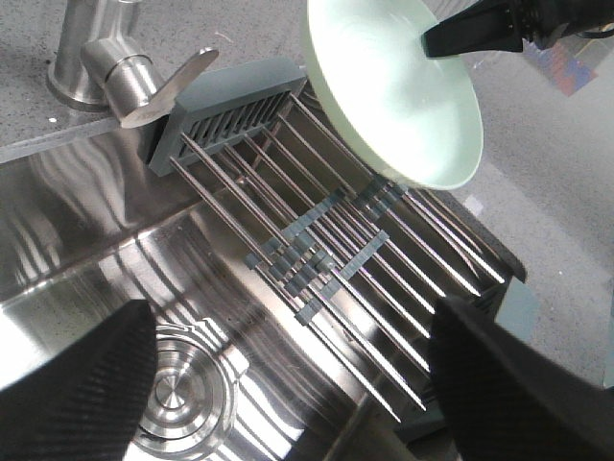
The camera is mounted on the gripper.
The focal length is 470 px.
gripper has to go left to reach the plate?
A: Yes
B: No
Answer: B: No
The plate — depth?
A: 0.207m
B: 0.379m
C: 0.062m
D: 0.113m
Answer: B: 0.379m
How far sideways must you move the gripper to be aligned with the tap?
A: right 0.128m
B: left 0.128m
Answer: B: left 0.128m
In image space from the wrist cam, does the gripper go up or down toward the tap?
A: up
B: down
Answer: A: up
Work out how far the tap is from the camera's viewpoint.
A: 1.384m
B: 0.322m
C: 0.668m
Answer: B: 0.322m
